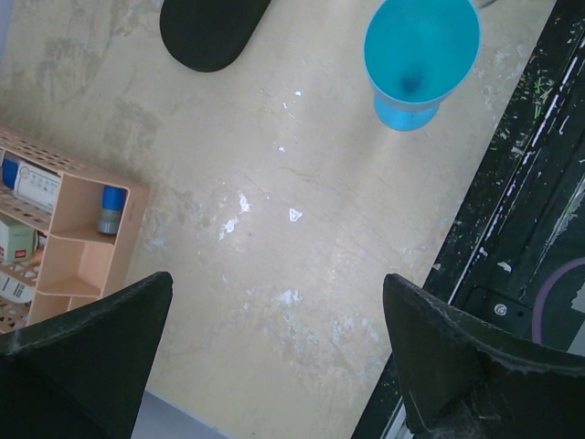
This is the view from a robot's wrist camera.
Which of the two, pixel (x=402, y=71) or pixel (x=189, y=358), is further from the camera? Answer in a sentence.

Pixel (x=189, y=358), it's more distant.

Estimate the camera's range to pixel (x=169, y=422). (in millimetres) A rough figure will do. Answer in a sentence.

It's about 537 mm away.

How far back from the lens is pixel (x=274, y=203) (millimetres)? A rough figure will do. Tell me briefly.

465 mm.

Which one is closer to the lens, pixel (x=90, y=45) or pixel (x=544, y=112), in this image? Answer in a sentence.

Pixel (x=544, y=112) is the nearer one.

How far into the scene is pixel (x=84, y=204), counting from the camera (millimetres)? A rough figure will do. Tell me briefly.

Roughly 475 mm from the viewpoint.

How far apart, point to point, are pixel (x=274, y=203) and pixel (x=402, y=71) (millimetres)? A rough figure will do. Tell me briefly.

216 mm

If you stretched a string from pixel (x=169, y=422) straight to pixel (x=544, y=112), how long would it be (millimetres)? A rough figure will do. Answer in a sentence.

The distance is about 648 mm.

